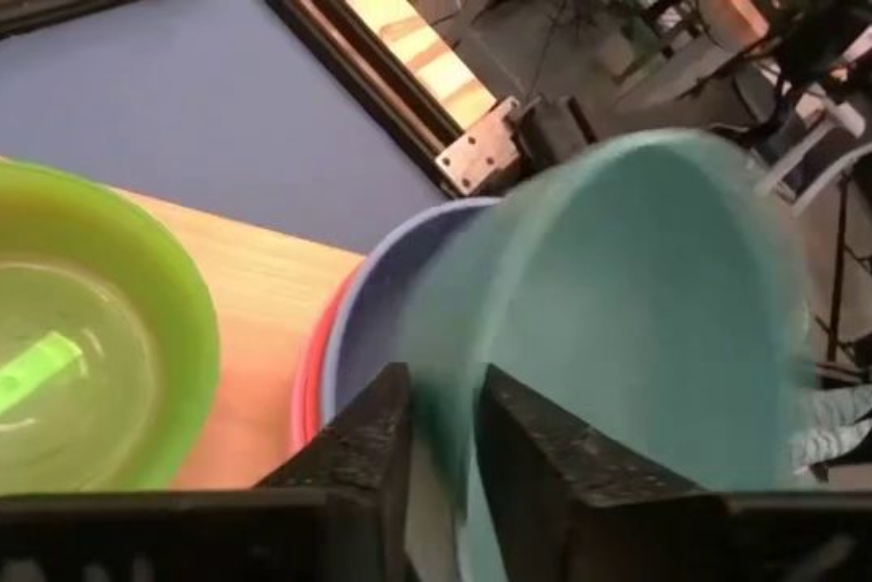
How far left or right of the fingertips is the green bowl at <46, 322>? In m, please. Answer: Should be 0.133m to the left.
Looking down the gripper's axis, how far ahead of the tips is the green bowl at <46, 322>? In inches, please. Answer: Something like 2.8in.
